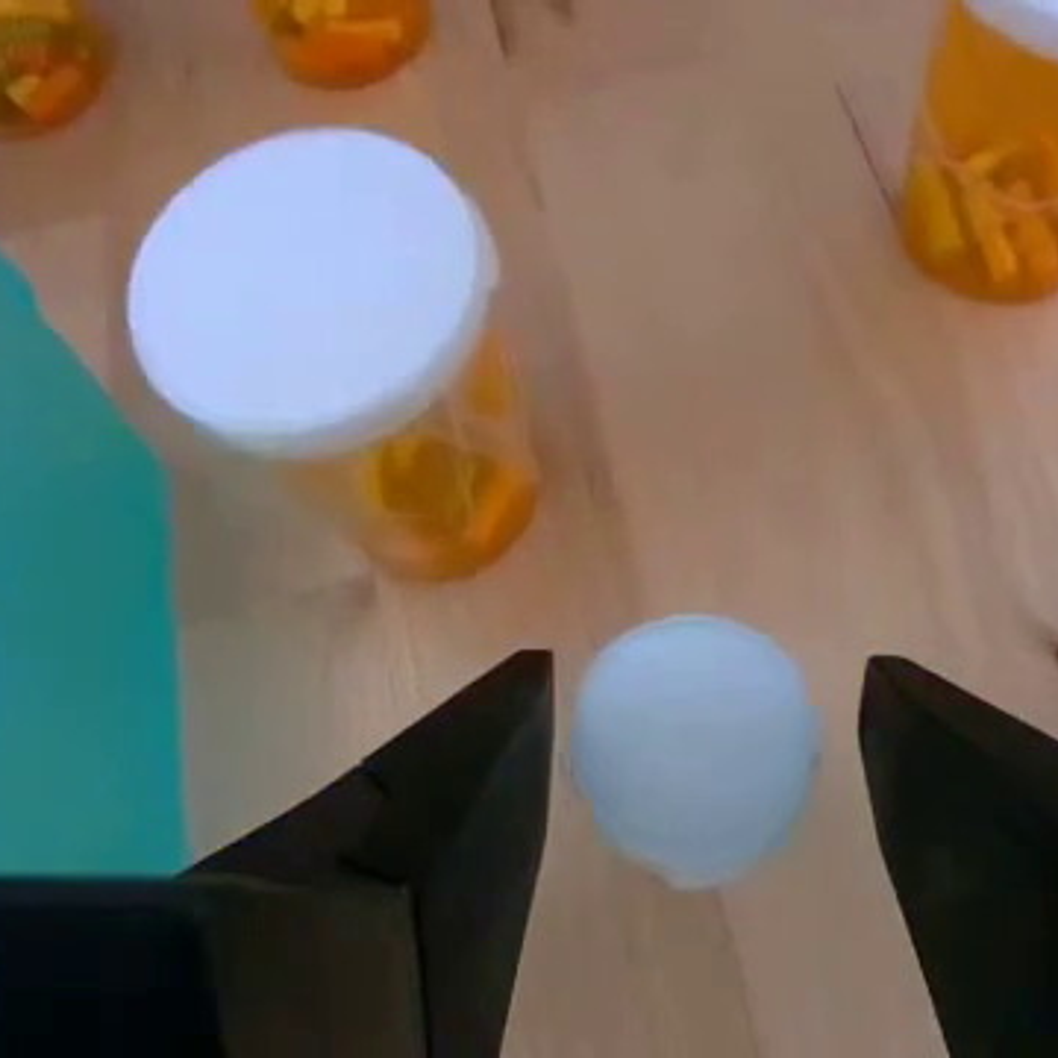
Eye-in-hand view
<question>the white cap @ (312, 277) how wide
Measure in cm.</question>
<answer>4.5 cm</answer>
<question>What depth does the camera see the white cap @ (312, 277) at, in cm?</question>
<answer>11.9 cm</answer>
